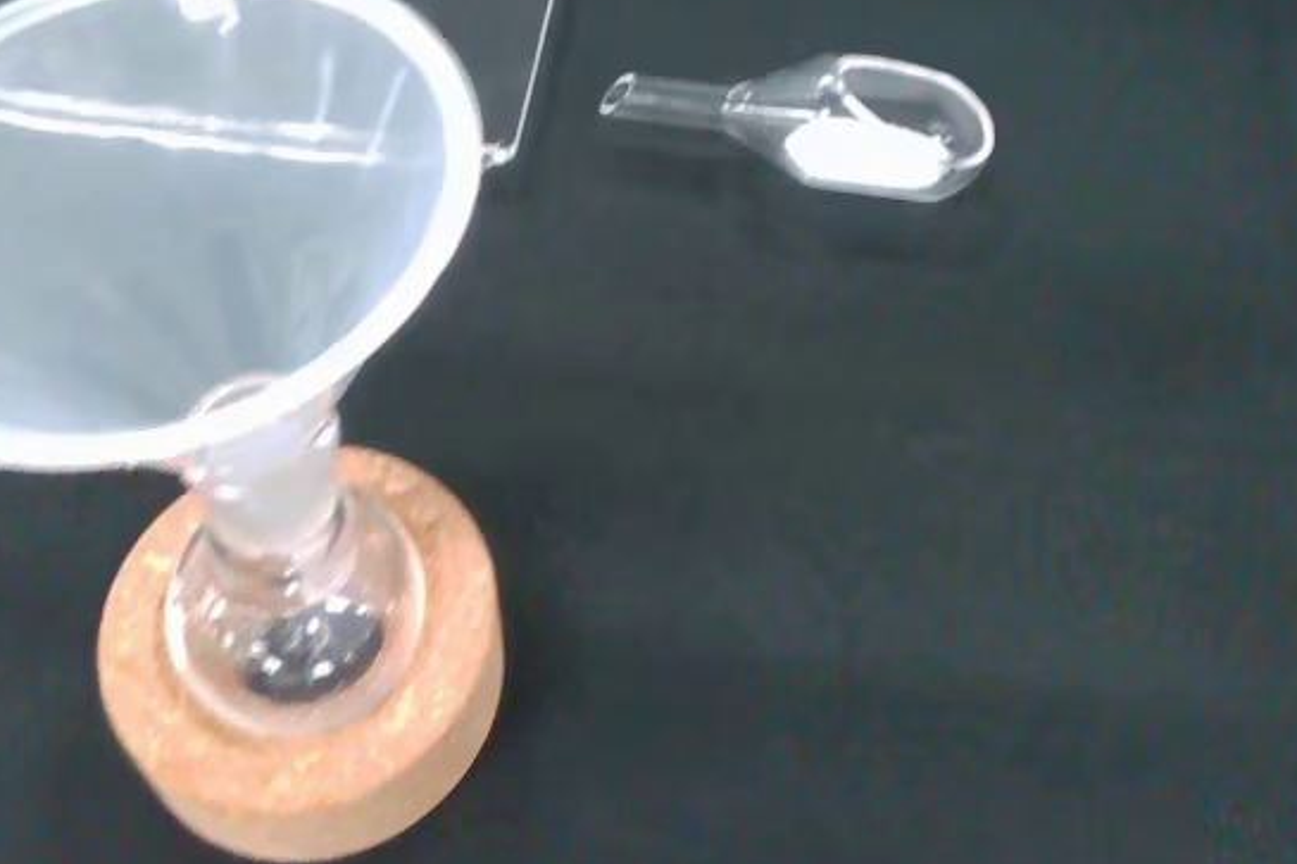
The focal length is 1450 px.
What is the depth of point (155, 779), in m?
0.272
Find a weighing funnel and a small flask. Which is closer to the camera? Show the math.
Weighing funnel: pixel (860, 132), depth: about 40.0 cm
Small flask: pixel (279, 612), depth: about 27.4 cm
Comparison: 27.4 < 40.0
Closer to the camera: small flask
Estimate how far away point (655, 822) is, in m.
0.300
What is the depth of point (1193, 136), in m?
0.417
